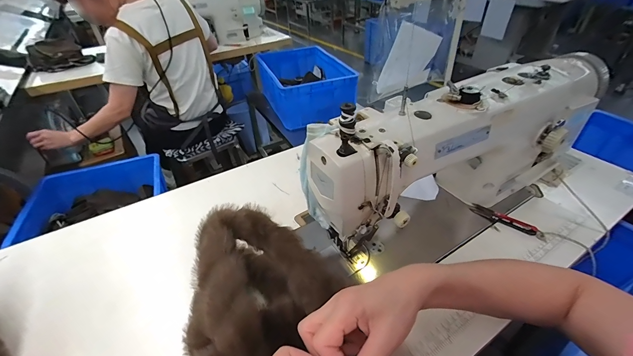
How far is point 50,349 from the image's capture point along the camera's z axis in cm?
38.1

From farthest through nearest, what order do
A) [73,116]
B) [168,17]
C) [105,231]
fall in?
[73,116], [168,17], [105,231]

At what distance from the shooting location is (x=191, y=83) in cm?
112.9

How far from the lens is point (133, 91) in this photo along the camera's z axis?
986mm

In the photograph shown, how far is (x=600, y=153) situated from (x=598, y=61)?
1.691 feet

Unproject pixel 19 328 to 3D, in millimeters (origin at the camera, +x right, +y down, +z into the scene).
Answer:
(-408, 207, 395)

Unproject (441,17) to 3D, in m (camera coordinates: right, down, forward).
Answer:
(0.327, -0.421, 0.757)

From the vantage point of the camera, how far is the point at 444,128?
14.27 inches

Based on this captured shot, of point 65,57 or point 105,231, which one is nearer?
point 105,231

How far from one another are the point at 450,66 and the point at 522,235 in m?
0.56

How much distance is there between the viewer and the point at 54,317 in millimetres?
417

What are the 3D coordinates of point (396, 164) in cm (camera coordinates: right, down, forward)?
(8.0, -1.4, 28.8)

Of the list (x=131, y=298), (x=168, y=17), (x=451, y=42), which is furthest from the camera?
(x=168, y=17)

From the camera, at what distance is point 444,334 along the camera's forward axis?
373 mm

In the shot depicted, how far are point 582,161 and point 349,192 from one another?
63.6 cm

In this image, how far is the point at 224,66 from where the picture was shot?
5.270 ft

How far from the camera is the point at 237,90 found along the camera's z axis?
1989 mm

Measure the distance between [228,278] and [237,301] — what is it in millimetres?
25

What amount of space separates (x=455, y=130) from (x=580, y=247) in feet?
1.04

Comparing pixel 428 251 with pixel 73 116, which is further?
pixel 73 116

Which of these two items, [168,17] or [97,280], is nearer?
[97,280]

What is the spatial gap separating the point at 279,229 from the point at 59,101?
2.50m

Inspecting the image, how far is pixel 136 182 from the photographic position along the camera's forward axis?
1077 millimetres
